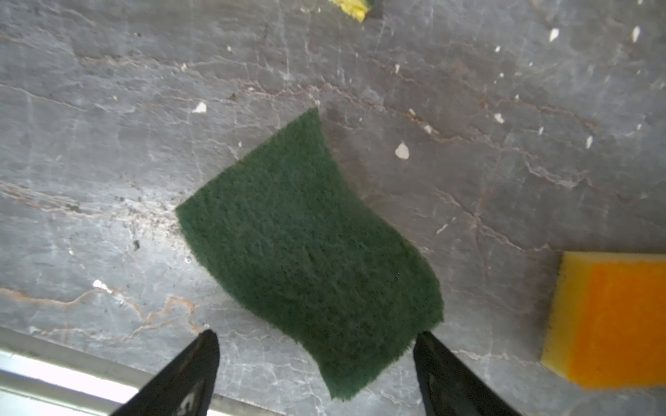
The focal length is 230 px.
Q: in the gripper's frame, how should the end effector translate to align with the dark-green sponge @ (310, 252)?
Left by 0.5 centimeters; up by 2.9 centimeters.

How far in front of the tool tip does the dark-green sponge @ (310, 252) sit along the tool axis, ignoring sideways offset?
1.8 centimeters.

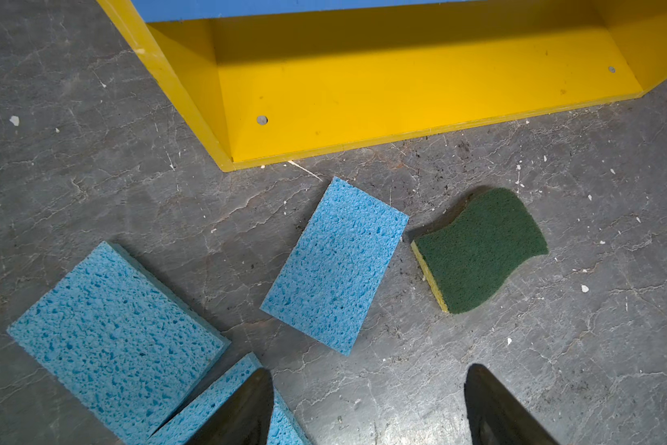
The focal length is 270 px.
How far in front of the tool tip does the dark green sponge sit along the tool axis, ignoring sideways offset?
14.0 centimeters.

